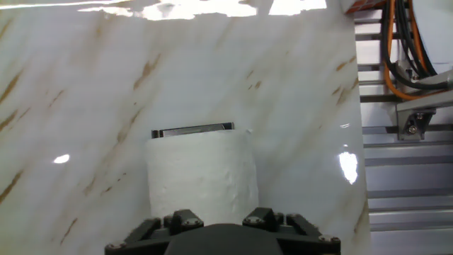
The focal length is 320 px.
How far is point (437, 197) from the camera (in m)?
0.399
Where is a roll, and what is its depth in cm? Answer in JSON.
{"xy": [202, 168], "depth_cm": 29.2}
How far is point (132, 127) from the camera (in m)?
0.409
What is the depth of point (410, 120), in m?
0.391
